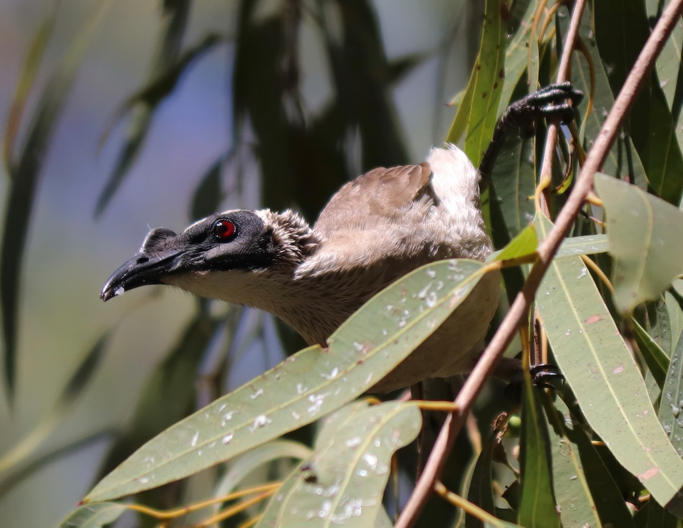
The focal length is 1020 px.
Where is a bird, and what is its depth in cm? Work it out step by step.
Pixel: (349, 252)
Endpoints: (100, 293), (486, 232)
Span in pixels = sqrt((486 - 100)**2 + (293 - 232)**2) = 391 px
Physical span ~ 14.6 cm
Depth = focal length * physical span / span in pixels = 1020 * 14.6 / 391 = 38.1 cm
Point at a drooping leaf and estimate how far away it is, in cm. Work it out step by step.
Pixel: (296, 391)
Endpoints: (88, 500), (481, 271)
Span in pixels = sqrt((481 - 88)**2 + (500 - 271)**2) = 455 px
Physical span ~ 11.8 cm
Depth = focal length * physical span / span in pixels = 1020 * 11.8 / 455 = 26.5 cm
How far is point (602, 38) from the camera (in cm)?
36.6
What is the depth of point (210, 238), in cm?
38.0
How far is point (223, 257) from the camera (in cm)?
37.5
